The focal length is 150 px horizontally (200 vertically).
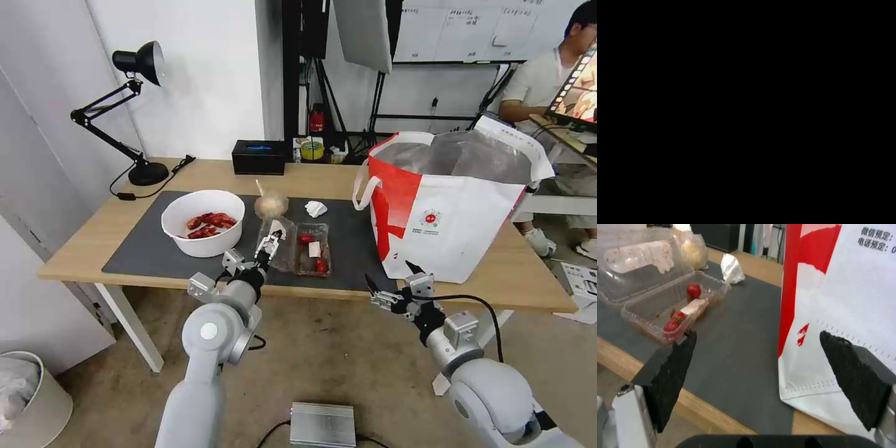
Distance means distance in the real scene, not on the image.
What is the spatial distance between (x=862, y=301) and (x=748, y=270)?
0.459 metres

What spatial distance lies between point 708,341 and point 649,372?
18.6cm

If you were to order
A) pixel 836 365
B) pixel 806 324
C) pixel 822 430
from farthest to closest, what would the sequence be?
pixel 822 430, pixel 806 324, pixel 836 365

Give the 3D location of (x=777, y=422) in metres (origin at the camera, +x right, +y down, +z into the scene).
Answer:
(0.037, 0.081, 0.187)

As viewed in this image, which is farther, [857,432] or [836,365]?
[857,432]

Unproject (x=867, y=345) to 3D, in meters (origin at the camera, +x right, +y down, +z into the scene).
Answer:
(0.118, 0.008, 0.146)

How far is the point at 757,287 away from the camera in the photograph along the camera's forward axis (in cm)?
45.7

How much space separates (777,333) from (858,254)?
19.1cm

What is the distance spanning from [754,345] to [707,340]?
84mm

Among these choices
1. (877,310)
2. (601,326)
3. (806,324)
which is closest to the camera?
(877,310)

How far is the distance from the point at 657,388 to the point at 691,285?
0.958 ft

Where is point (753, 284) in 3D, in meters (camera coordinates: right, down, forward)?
(0.019, -0.118, 0.466)

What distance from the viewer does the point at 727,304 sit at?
35.5 cm

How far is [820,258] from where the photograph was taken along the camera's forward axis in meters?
0.150

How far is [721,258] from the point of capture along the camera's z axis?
0.605 metres

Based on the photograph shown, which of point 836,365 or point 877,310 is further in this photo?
point 877,310

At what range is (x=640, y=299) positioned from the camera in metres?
0.250

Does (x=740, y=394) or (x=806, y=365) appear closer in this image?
(x=806, y=365)

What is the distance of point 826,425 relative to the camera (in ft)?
0.647

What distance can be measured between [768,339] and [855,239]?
7.28 inches

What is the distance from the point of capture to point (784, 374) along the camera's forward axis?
204 mm

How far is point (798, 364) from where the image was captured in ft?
0.606

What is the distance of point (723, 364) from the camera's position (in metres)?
0.232
